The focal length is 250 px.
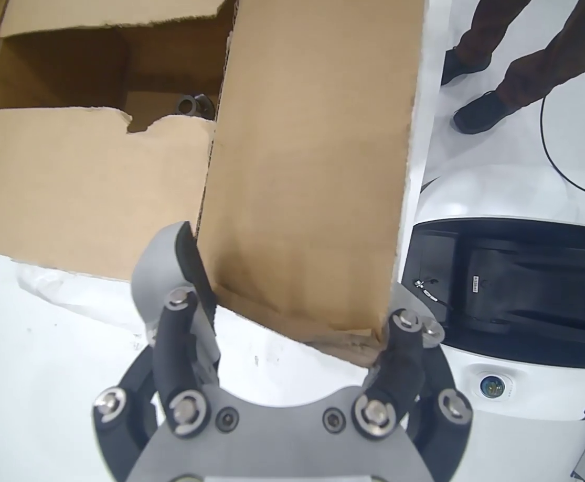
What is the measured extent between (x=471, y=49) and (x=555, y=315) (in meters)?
0.836

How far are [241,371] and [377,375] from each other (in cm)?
28.6

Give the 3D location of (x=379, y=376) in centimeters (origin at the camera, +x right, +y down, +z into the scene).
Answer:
(2.5, 3.9, 7.1)

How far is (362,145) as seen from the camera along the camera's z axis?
10.4 cm

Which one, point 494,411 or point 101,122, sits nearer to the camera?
point 101,122

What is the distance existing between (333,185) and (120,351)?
14.92 inches

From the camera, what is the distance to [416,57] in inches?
3.71

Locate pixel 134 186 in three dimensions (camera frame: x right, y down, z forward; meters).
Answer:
(-0.100, -0.035, 0.152)

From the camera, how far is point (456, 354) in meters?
0.535

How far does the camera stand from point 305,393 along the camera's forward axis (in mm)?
305

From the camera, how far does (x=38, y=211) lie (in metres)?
0.162

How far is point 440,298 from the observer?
64.4 centimetres

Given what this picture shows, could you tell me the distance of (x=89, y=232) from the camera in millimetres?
156

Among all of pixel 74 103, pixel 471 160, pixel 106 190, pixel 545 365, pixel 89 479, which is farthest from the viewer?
pixel 471 160

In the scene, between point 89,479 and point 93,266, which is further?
point 89,479

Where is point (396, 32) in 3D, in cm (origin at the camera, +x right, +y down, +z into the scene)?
(4.3, -8.5, 9.9)

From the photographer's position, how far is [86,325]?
1.091ft

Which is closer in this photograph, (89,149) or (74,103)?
(89,149)

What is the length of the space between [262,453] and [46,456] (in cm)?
55.1

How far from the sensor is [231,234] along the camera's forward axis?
0.134 metres

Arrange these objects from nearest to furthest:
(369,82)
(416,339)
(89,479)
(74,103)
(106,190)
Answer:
(416,339)
(369,82)
(106,190)
(74,103)
(89,479)

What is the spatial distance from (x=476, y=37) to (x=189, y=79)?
93.4 centimetres

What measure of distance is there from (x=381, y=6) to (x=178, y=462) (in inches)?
6.67
